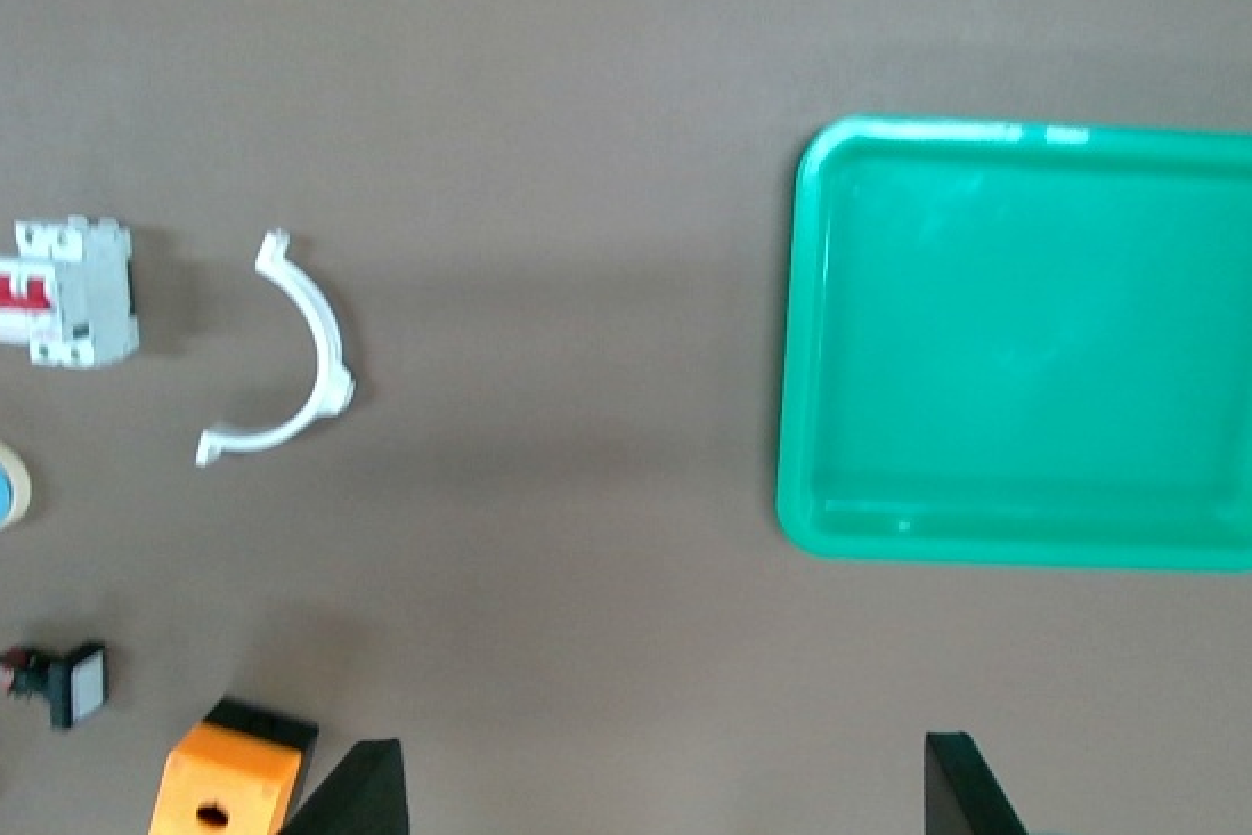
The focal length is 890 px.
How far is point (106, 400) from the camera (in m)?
0.554
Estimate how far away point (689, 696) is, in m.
0.615
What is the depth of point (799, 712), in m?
0.619
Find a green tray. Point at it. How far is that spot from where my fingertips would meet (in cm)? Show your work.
Where the fingertips would meet: at (665, 751), depth: about 16.4 cm
Green tray: at (1066, 352), depth: about 54.8 cm
Forward = object depth - fingertip depth = 54.8 - 16.4 = 38.4 cm
Right of the fingertips: about 22.4 cm
Down from the fingertips: about -10.8 cm
Distance = sqrt(forward^2 + right^2 + down^2) = sqrt(38.4^2 + 22.4^2 + (-10.8)^2) = 45.7 cm
